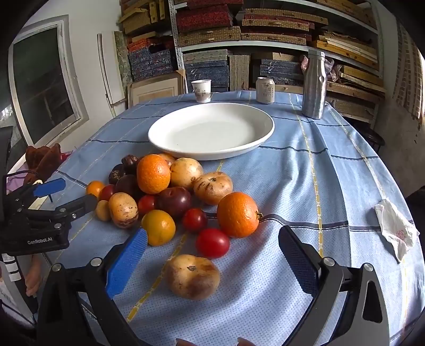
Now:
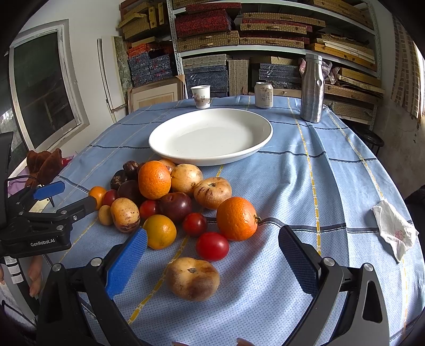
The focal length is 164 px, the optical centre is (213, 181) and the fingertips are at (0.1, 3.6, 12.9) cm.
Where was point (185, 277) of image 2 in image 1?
[184, 275]
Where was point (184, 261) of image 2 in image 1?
[184, 258]
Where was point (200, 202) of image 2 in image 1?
[200, 198]
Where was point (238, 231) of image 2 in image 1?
[239, 228]
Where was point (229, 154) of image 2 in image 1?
[230, 149]
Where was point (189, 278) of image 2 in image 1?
[189, 276]
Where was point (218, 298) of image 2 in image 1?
[218, 296]
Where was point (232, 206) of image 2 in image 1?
[233, 202]
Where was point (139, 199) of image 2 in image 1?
[138, 193]
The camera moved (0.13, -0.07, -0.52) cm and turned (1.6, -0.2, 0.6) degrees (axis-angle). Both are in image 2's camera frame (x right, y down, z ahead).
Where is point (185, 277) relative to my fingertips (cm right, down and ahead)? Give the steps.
Match in image 1: (184, 275)
Lens distortion: too large to triangulate
Depth by eye ≈ 11.0 cm
Right of the camera ≈ -2.2 cm
Down from the camera ≈ 7.4 cm
From the fingertips = (right, down, depth) − fingertips = (-2.2, 7.4, 11.0) − (0.1, 3.6, 12.9) = (-2.3, 3.8, -1.9) cm
Between the fingers? no
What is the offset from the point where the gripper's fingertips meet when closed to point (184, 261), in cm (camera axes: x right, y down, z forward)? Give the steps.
Match in image 1: (184, 258)
Lens distortion: too large to triangulate
Depth by eye ≈ 12.6 cm
Right of the camera ≈ -2.5 cm
Down from the camera ≈ 6.8 cm
From the fingertips = (right, down, depth) − fingertips = (-2.5, 6.8, 12.6) − (0.1, 3.6, 12.9) = (-2.6, 3.2, -0.3) cm
Between the fingers? no
